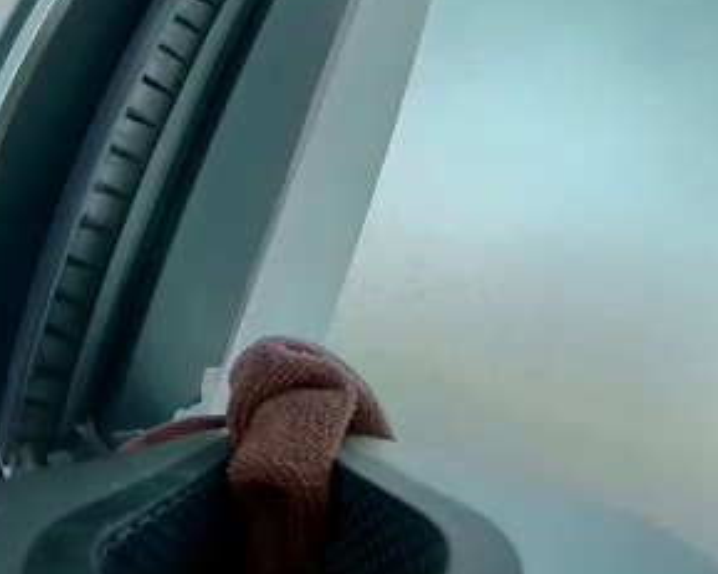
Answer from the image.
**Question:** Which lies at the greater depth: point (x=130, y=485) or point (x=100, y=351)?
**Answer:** point (x=100, y=351)

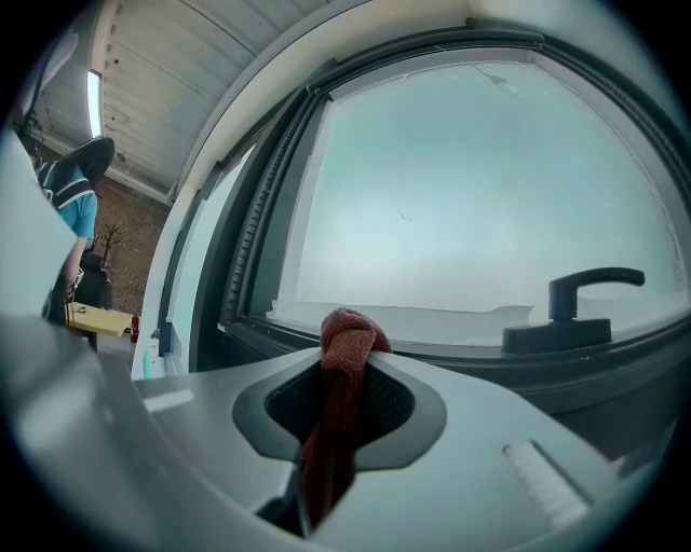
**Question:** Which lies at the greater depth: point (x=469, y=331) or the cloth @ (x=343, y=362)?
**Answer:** point (x=469, y=331)

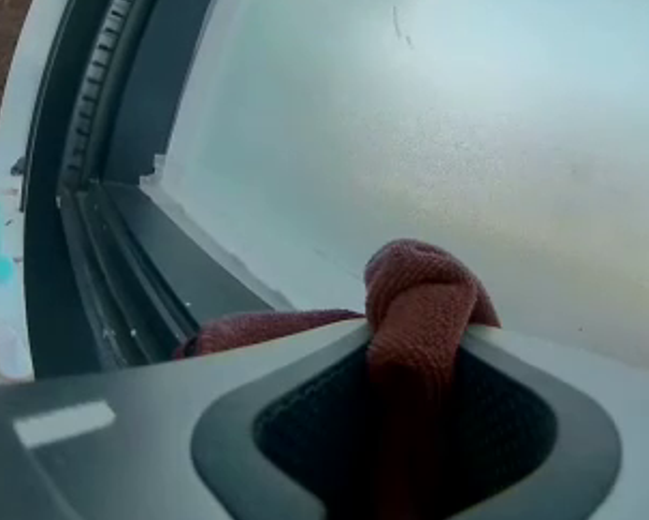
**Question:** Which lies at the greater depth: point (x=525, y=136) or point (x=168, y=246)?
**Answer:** point (x=168, y=246)

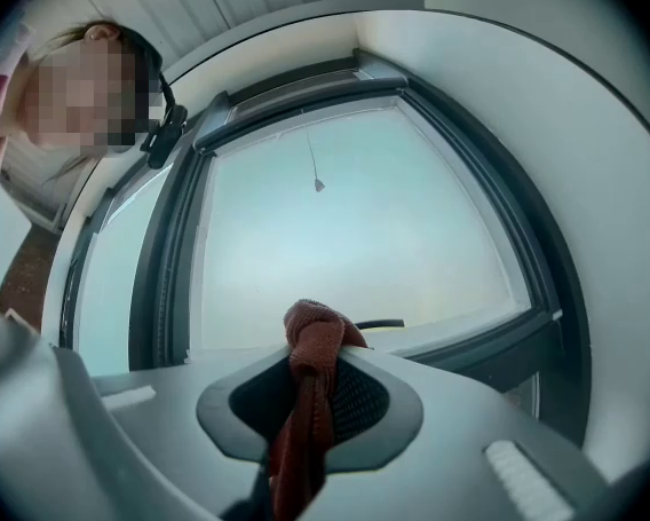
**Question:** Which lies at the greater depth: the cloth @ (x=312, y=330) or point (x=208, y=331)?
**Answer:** point (x=208, y=331)

